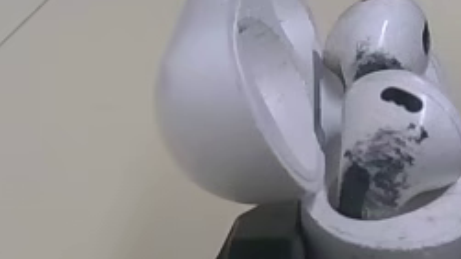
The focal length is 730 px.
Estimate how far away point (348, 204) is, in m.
0.08
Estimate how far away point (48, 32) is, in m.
0.40
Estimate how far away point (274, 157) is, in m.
0.08
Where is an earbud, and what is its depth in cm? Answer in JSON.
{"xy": [403, 135], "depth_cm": 7.7}
